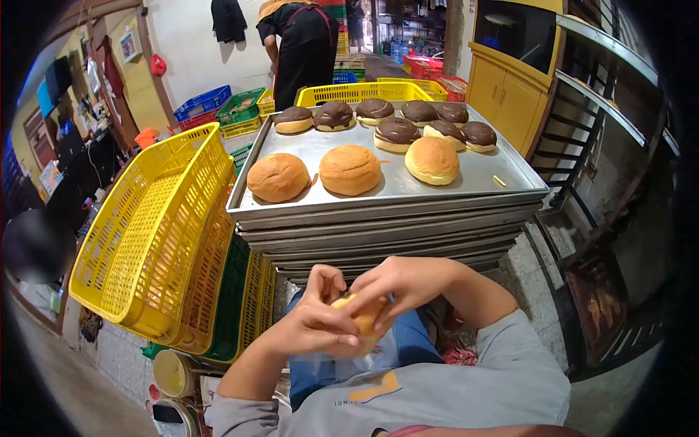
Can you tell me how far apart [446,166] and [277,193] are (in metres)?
0.316

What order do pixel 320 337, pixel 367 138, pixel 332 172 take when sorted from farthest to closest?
pixel 367 138 > pixel 332 172 > pixel 320 337

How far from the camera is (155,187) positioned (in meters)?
0.614

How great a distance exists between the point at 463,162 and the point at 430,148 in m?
0.138

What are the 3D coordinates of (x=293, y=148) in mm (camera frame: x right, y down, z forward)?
(-123, -159, 526)

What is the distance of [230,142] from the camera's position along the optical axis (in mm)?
1977

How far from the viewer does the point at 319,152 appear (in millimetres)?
509

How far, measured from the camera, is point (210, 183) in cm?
52.6

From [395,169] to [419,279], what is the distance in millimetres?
280

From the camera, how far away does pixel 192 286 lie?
40.3cm

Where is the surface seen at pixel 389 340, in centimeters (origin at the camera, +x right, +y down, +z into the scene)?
(9.7, 26.6, 40.8)

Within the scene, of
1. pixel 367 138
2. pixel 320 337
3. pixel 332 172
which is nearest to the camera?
pixel 320 337

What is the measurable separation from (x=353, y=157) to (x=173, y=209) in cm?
37.6

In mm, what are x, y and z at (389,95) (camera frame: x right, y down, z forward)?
(242, -628, 1064)

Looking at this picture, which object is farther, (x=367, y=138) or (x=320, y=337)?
(x=367, y=138)

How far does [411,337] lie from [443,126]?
0.497 meters

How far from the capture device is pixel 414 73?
253.1 cm

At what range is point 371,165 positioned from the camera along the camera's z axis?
15.24 inches

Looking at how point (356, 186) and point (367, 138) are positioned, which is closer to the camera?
point (356, 186)

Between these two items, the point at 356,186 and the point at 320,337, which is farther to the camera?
the point at 356,186

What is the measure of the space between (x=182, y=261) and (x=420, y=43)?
5274 millimetres

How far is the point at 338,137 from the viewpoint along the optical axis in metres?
0.552

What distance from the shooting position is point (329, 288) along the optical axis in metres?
0.256
